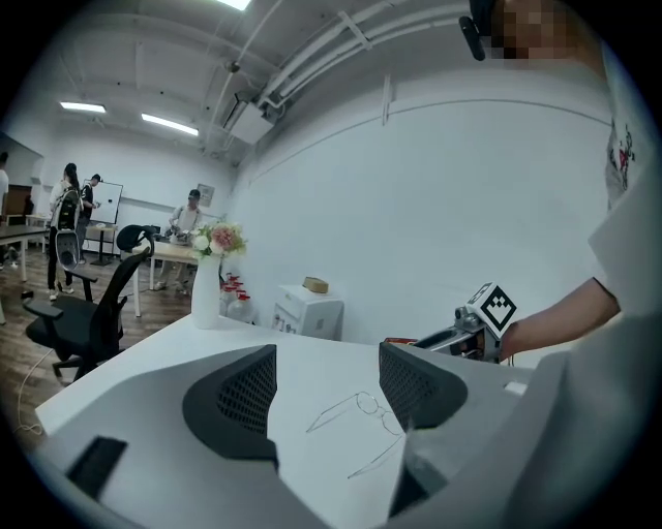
Q: How much distance separates the camera from the spot at pixel (x=264, y=367), in cm?
A: about 7.5 cm
Q: The spot at pixel (x=299, y=398) or the spot at pixel (x=236, y=285): which one is nearer the camera?
A: the spot at pixel (x=299, y=398)
Q: How far is the spot at pixel (x=235, y=282) beyond the spot at pixel (x=378, y=149) as seen from the camera, in cm?
A: about 94.5 cm
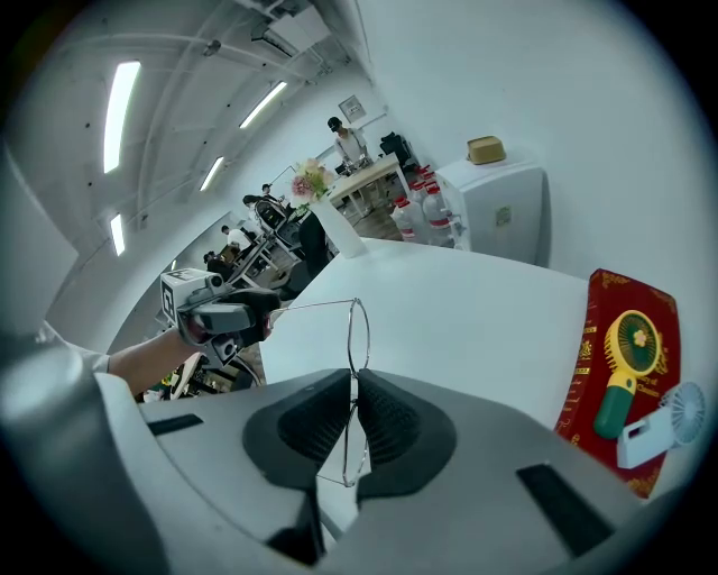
Q: How much distance separates the camera from the spot at pixel (x=402, y=179), in cm?
A: about 174.9 cm
Q: The spot at pixel (x=403, y=268) or the spot at pixel (x=256, y=356): which one is nearer the camera?
A: the spot at pixel (x=403, y=268)
Q: How far is the spot at pixel (x=237, y=174) beyond the spot at pixel (x=475, y=247) as seen from the camera, in cm?
A: about 366.1 cm
